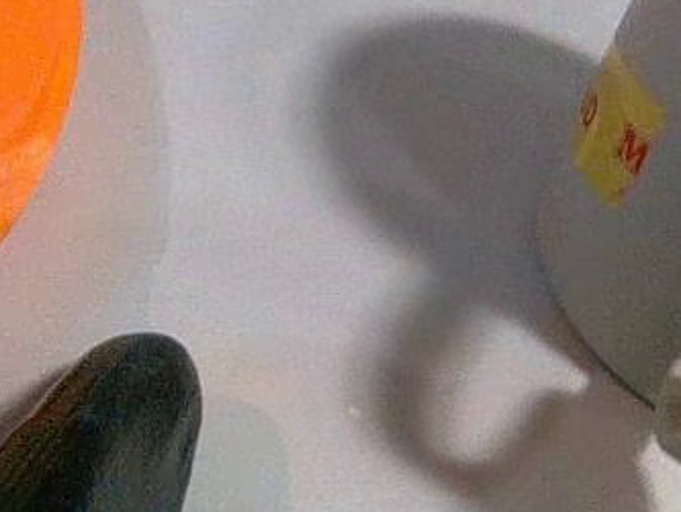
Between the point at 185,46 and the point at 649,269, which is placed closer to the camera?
the point at 649,269

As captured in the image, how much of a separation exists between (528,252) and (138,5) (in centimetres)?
8.8

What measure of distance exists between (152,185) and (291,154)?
0.024 metres

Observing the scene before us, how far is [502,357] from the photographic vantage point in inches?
4.97

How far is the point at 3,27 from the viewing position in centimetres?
13.3

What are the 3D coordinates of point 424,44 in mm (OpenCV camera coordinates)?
(18, -43, 171)

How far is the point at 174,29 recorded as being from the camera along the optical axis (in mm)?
162

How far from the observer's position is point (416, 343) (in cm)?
12.6

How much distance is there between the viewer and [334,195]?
0.141 meters

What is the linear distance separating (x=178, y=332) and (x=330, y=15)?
81mm

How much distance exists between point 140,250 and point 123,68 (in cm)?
4.1

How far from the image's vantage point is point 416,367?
0.403 ft

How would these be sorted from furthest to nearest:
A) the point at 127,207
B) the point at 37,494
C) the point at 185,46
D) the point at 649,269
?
the point at 185,46 → the point at 127,207 → the point at 649,269 → the point at 37,494

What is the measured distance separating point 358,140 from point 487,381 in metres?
0.052

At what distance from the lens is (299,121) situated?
15.1 cm

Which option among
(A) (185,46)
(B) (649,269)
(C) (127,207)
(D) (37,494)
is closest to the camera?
(D) (37,494)

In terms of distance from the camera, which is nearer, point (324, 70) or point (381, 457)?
point (381, 457)

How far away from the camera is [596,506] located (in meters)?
0.112

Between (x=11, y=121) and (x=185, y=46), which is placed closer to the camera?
(x=11, y=121)

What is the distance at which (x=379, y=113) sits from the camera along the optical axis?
15.5 centimetres

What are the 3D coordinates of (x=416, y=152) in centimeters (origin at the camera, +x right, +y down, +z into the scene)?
(1.4, -1.8, 15.0)

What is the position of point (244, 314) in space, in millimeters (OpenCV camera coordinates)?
(-14, 9, 125)
